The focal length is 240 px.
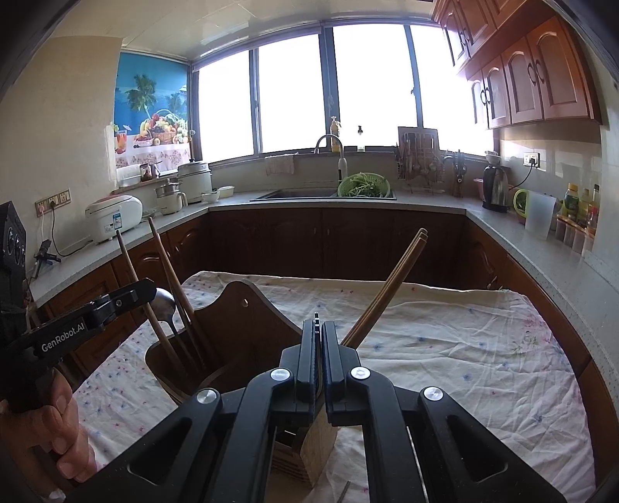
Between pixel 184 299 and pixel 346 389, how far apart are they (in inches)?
6.74

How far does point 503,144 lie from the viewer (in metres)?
1.187

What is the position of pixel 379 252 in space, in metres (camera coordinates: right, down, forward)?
(0.323, -0.063, 1.158)

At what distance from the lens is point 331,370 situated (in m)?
0.083

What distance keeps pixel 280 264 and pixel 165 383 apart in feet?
3.951

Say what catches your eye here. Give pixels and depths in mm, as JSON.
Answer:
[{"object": "white cloth", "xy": [445, 348], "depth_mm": 304}, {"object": "wooden holder", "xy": [247, 333], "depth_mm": 166}, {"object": "metal spoon", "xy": [166, 303], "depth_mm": 181}]

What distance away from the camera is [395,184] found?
1.391 meters

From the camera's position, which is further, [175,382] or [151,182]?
[151,182]

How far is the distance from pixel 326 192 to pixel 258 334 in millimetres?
1417

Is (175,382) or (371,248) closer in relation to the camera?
(175,382)

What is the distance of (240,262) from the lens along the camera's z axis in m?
1.420

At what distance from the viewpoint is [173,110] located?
1.507 metres

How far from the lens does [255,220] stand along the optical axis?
4.165ft

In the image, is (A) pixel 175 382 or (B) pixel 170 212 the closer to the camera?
(A) pixel 175 382

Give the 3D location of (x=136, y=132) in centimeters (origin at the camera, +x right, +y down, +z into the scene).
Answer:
(-135.3, -101.5, 121.7)

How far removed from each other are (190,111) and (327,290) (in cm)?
233.3

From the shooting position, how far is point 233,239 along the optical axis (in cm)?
136.2

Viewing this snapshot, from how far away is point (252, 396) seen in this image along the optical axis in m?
0.065
